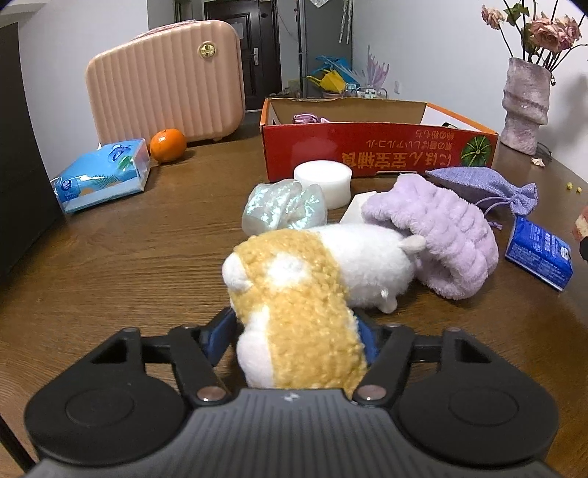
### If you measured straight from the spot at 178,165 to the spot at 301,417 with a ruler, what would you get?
42.0 cm.

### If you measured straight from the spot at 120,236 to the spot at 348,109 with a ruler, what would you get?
43.3 cm.

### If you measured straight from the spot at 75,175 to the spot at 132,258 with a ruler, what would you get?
19.0 cm.

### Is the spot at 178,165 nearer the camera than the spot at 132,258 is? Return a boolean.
False

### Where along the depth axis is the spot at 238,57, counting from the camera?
40.1 cm.

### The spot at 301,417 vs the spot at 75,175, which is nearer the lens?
The spot at 301,417.

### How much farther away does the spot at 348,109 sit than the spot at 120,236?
21.3 cm.

